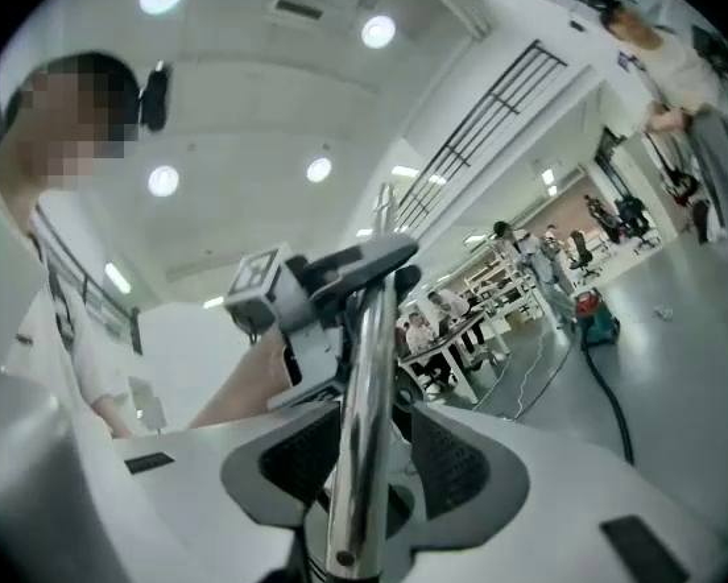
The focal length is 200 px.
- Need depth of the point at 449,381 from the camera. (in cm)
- approximately 291.2 centimetres
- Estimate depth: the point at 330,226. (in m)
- approximately 7.411 metres
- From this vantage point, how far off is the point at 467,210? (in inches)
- approximately 139.3 inches
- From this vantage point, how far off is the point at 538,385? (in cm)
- approximately 133.7 centimetres
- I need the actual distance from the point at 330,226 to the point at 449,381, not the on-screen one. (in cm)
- approximately 656.3 centimetres
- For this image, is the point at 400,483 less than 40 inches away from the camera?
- no
